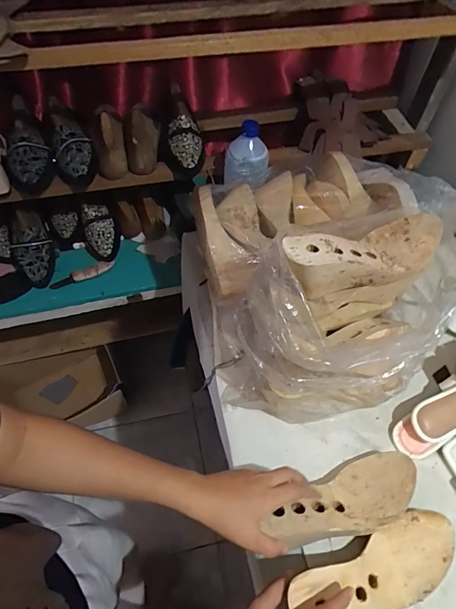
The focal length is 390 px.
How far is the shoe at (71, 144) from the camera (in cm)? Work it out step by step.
Edges: (62, 103), (75, 191)
True size across the line of sight ~ 18.1 cm
Size in the image = sqrt((75 - 62)**2 + (191 - 103)**2) = 89 px
Depth = focal length * true size / size in the image = 390 * 18.1 / 89 = 79.3 cm
